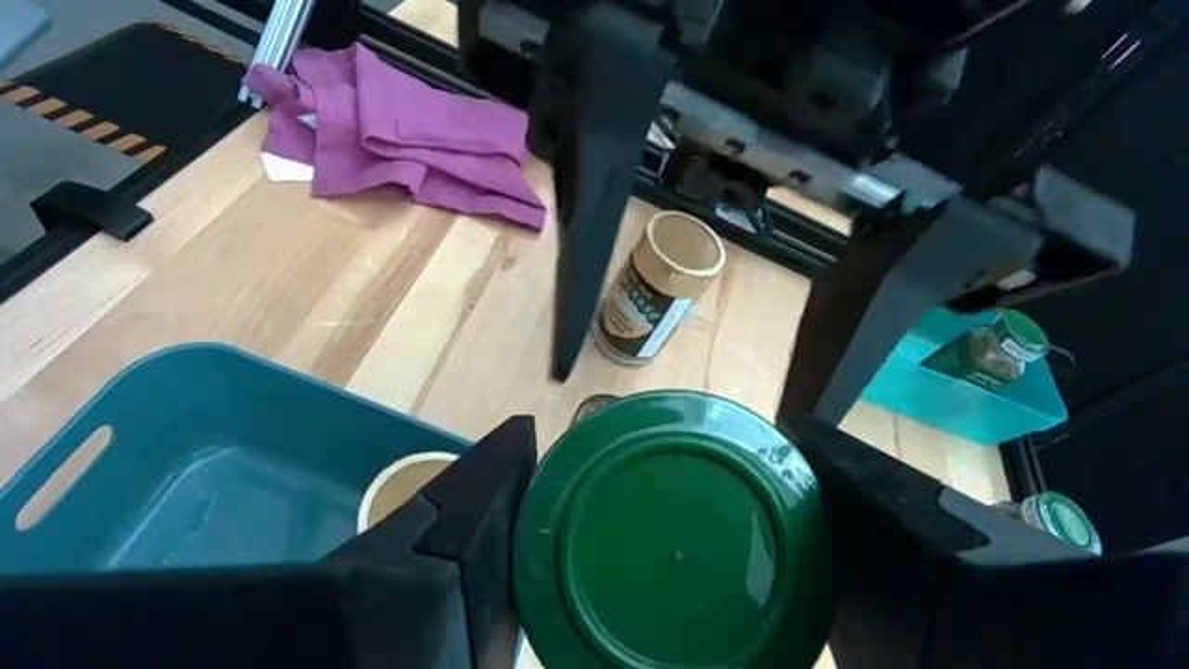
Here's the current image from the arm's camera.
Q1. If the arm carries something sideways from the green lid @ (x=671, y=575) to the green-lidded jar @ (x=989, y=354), which direction does it move across the picture, left or right?
A1. right

Q2. Would you be wrong to say the green-lidded jar is in neither the centre nor the left of the picture?
A2. no

Q3. Using top-left origin pixel coordinates, which of the green lid or the green-lidded jar has the minimum vertical coordinate?
A3. the green-lidded jar

Q4. Using a camera frame where z increases straight out from the lens, is the z value of the green-lidded jar smaller than that of the green lid?
A4. no

Q5. Towing the green lid and the green-lidded jar away from the lens together, is the green-lidded jar the trailing one?
A5. no

